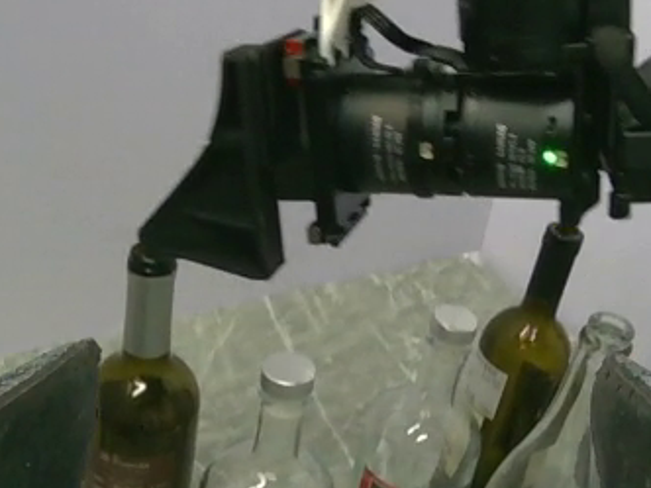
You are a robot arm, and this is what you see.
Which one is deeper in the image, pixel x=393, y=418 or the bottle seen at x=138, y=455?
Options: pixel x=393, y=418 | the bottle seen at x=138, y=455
pixel x=393, y=418
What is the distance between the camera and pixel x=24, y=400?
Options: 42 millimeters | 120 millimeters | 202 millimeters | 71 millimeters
120 millimeters
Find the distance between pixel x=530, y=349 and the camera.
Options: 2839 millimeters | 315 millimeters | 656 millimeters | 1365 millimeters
656 millimeters
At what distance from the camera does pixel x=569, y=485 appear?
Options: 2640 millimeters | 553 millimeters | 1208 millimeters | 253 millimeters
553 millimeters
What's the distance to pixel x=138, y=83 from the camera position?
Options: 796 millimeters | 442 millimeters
796 millimeters
